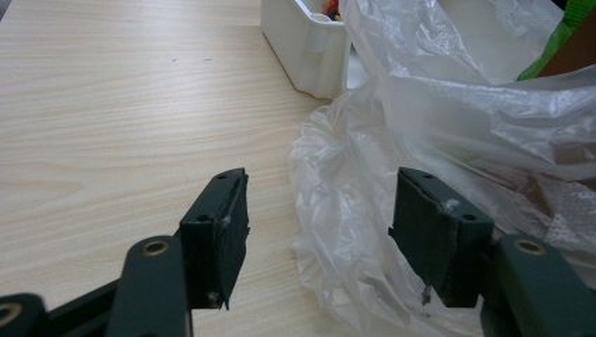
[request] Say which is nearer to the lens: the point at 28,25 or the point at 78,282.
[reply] point at 78,282
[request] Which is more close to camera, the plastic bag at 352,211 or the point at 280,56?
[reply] plastic bag at 352,211
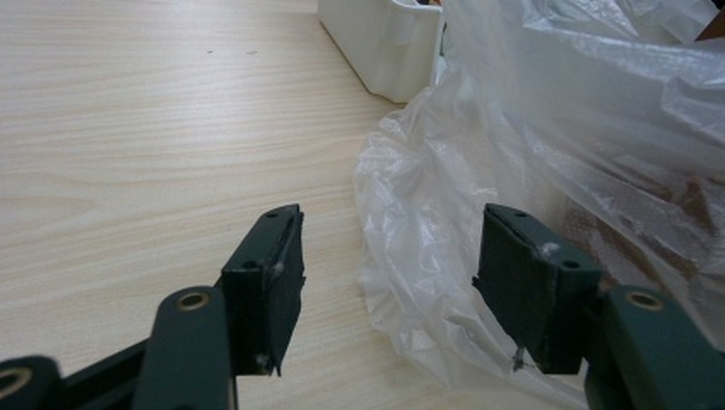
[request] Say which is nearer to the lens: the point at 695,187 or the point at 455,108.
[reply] point at 695,187
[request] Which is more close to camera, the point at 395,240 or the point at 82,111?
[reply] point at 395,240
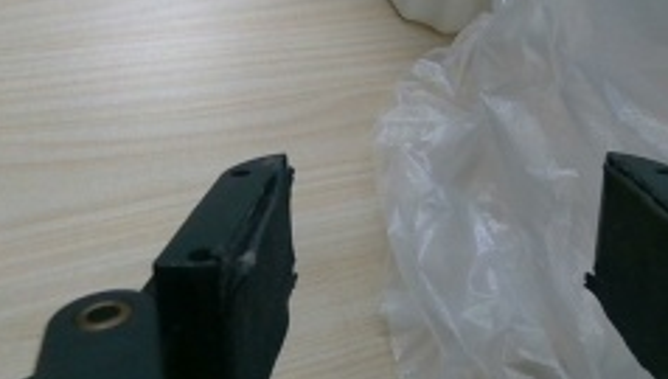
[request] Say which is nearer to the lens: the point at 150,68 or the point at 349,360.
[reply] point at 349,360
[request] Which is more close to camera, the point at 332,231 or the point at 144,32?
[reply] point at 332,231
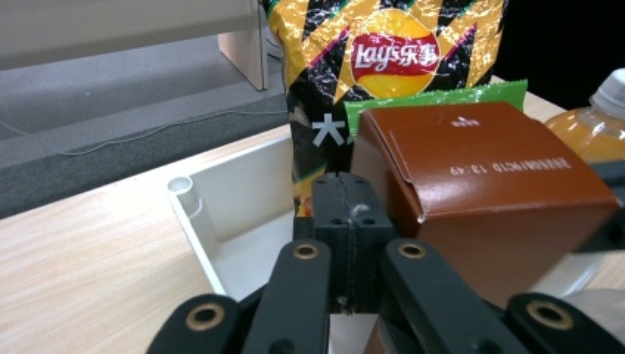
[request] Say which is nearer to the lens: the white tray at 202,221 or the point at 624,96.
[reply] point at 624,96
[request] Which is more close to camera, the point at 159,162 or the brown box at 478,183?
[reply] brown box at 478,183
